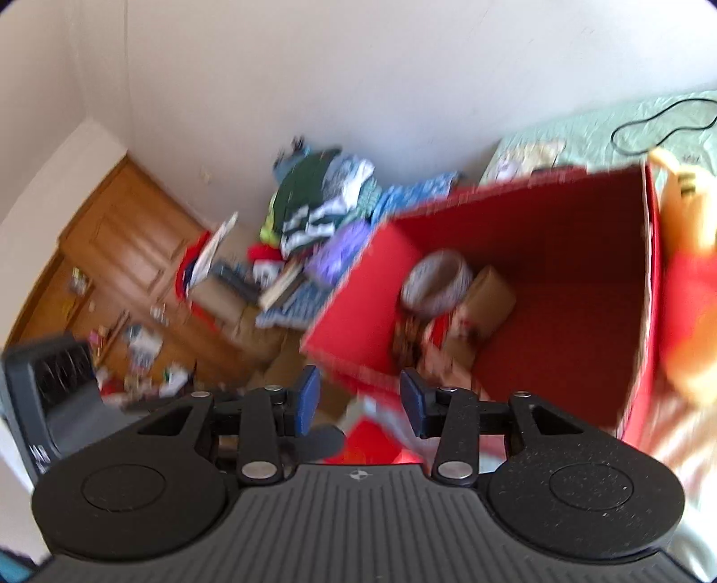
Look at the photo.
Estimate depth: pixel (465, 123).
Approx. 22.7 inches.

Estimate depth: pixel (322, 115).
Approx. 29.5 inches.

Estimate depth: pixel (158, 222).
Approx. 82.7 inches.

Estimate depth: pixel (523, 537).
Approx. 1.5 inches.

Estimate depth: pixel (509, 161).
Approx. 18.7 inches.

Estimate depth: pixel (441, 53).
Approx. 18.6 inches.

